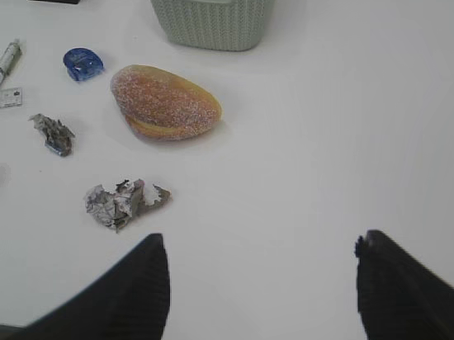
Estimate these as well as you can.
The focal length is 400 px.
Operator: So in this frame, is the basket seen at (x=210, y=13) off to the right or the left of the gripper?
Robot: left
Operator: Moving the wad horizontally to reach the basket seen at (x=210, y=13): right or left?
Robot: right
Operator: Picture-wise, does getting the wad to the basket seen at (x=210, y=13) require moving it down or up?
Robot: up
